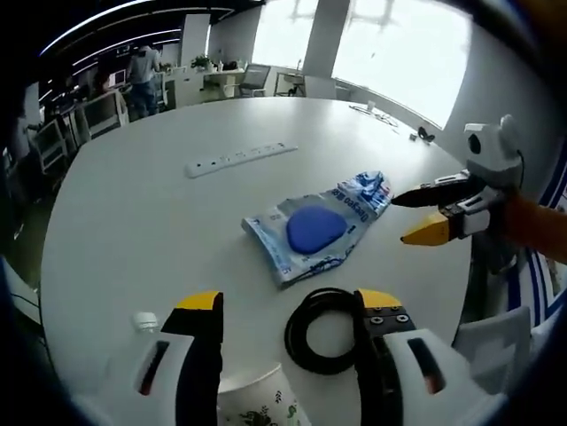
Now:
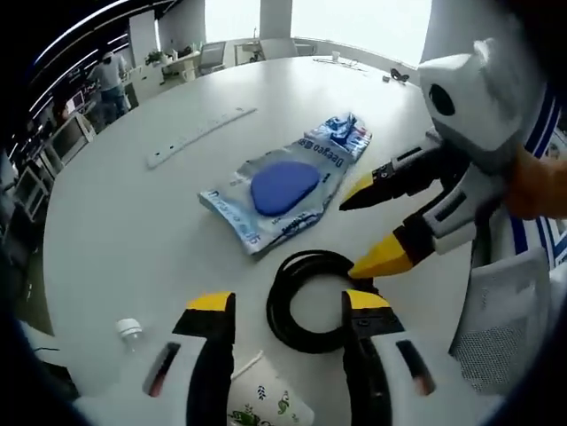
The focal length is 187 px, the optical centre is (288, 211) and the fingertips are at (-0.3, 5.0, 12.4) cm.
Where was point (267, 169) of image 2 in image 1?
[304, 210]
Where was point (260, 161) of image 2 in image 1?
[298, 202]
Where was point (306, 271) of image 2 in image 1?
[324, 305]
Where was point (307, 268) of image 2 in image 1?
[325, 303]
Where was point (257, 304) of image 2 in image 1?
[278, 329]
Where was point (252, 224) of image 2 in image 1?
[285, 257]
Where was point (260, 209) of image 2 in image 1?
[294, 245]
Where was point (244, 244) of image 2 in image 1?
[277, 272]
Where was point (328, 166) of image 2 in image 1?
[354, 219]
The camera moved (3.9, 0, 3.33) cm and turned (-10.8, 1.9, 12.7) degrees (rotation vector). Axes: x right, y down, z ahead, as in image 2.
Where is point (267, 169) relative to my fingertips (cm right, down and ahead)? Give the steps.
Same point in image 1: (304, 210)
Lens distortion: small
Corrected for the turn = (304, 210) rotated by (10.8, -1.9, -12.7) degrees = (293, 172)
Parallax in x = 293 - 267 = 26 px
Pixels from centre = 293 - 288 = 5 px
Depth = (focal length × move right - pixels from centre × move ahead) / parallax = (187 × 3.9 - 5 × 3.33) / 26 = (729.3 - 16.65) / 26 = 712.65 / 26 = 27.4 cm
Right of the camera = (x - centre x) × depth / focal length = (267 - 288) × 27.4 / 187 = -3.1 cm
Down from the camera = (y - centre y) × depth / focal length = (169 - 211) × 27.4 / 187 = -6.2 cm
Offset = (right, down, depth) - fingertips = (-3.1, -6.2, 27.4) - (-0.3, 5.0, 12.4) = (-2.8, -11.2, 15.0) cm
Between the fingers? no
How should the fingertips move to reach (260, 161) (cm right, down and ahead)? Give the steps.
Same point in image 1: (298, 202)
Lens distortion: small
Corrected for the turn = (298, 202) rotated by (10.8, -1.9, -12.7) degrees = (286, 165)
Parallax in x = 286 - 260 = 26 px
Pixels from centre = 286 - 288 = -2 px
Depth = (focal length × move right - pixels from centre × move ahead) / parallax = (187 × 3.9 - (-2) × 3.33) / 26 = (729.3 - (-6.66)) / 26 = 735.96 / 26 = 28.3 cm
Right of the camera ≈ -4.5 cm
Down from the camera ≈ -7.7 cm
Offset = (right, down, depth) - fingertips = (-4.5, -7.7, 28.3) - (-0.3, 5.0, 12.4) = (-4.2, -12.7, 15.9) cm
Between the fingers? no
